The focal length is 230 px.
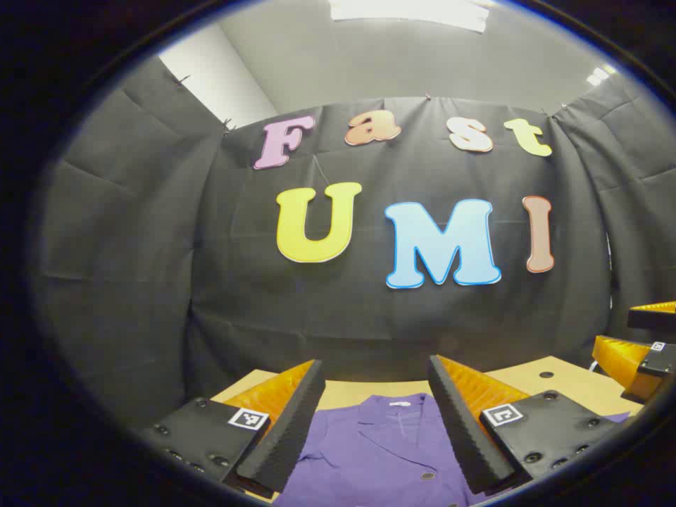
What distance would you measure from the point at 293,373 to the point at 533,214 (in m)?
0.95

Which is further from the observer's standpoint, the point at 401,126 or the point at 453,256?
the point at 401,126

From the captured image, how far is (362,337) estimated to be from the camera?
71.9 centimetres

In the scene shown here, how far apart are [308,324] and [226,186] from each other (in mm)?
888

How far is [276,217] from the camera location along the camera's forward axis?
905 millimetres

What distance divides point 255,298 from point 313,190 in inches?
21.47

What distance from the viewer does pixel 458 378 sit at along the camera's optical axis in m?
0.10

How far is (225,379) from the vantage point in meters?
0.86

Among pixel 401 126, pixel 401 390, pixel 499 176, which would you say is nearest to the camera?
pixel 401 390

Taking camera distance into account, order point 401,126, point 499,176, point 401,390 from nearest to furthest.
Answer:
1. point 401,390
2. point 499,176
3. point 401,126

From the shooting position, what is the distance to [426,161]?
785mm

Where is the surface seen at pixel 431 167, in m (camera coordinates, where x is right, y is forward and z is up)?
(0.354, 0.774, 0.390)

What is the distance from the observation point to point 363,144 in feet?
2.92

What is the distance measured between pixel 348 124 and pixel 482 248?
34.74 inches

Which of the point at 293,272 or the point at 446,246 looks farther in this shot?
the point at 293,272

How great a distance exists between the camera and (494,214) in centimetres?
66.4

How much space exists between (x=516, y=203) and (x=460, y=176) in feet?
0.85

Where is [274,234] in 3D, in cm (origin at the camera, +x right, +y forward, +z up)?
(-25.7, 88.7, 8.5)

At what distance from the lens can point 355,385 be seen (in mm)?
643

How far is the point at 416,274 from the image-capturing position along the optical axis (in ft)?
2.31

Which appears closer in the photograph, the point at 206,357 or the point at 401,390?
the point at 401,390

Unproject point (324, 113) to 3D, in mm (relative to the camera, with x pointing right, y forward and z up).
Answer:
(-106, 994, 847)

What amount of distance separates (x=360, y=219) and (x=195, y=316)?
96.2 centimetres
